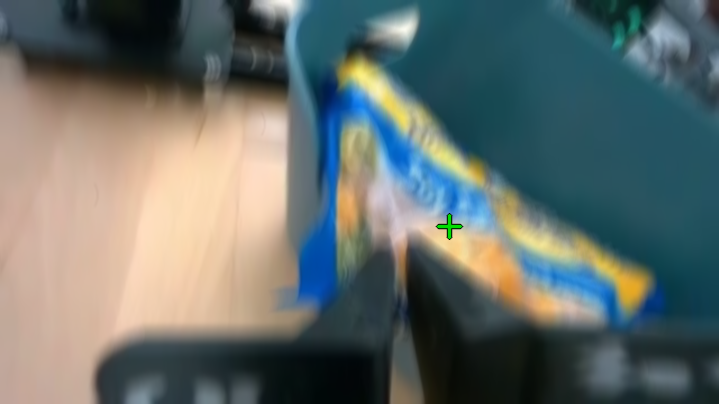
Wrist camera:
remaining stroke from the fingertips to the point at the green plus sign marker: 19 millimetres
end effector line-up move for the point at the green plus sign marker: 21 millimetres right, 4 millimetres up
